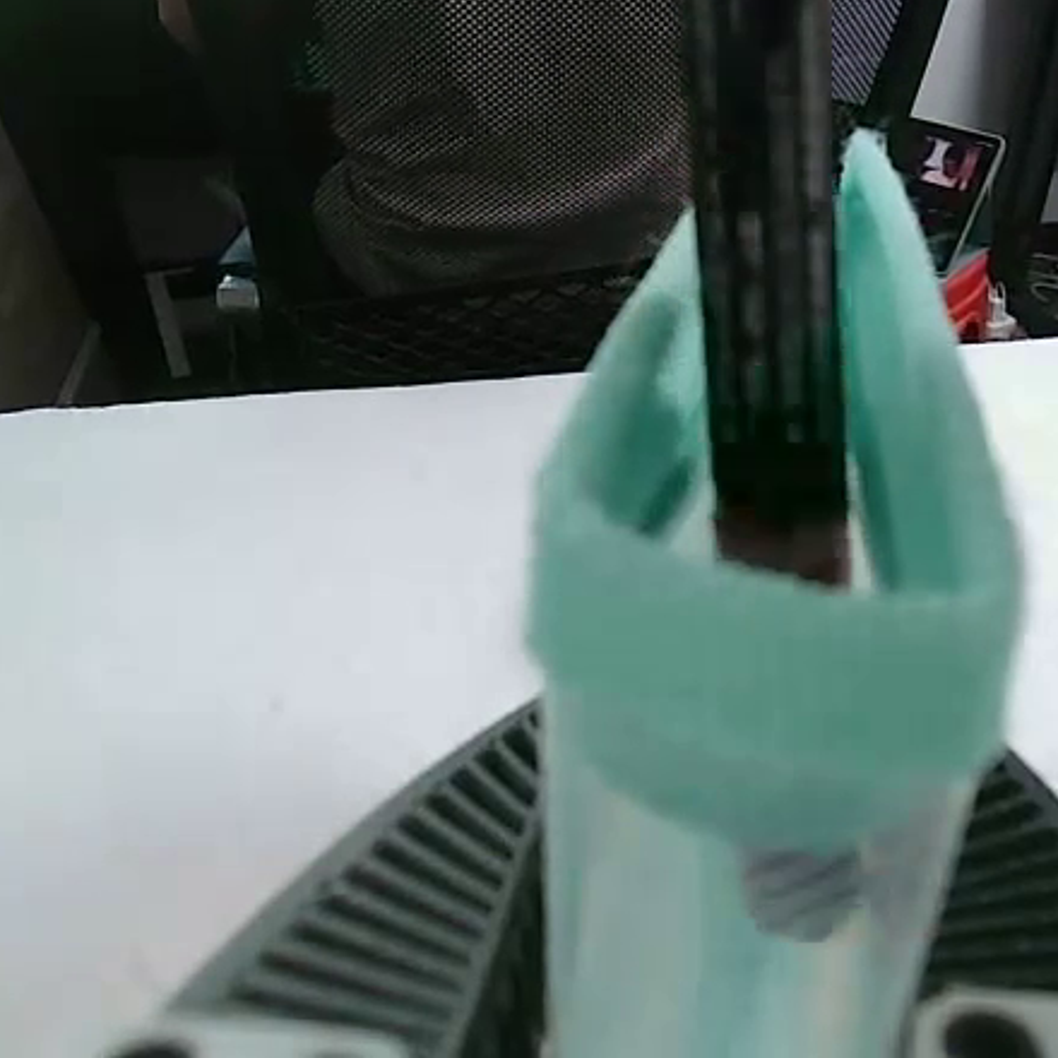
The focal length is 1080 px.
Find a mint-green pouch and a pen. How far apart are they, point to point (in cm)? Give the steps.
Mint-green pouch: at (773, 628), depth ≈ 6.9 cm
Pen: at (763, 265), depth ≈ 8.0 cm
Difference in the image plane ≈ 2.5 cm
Depth difference = 8.0 − 6.9 = 1.1 cm
Distance = √(difference in the image plane² + depth difference²) = √(2.5² + 1.1²) = 2.7 cm
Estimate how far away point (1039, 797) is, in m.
0.105
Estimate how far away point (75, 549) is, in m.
0.398
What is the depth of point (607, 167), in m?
0.927
